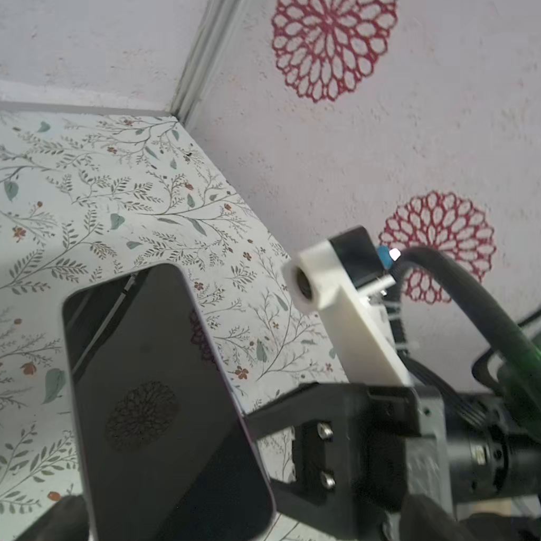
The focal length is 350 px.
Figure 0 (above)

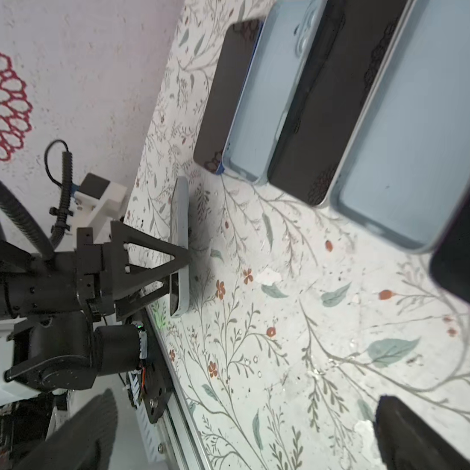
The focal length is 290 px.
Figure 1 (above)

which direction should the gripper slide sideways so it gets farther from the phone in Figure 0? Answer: right
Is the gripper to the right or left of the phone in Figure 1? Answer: left
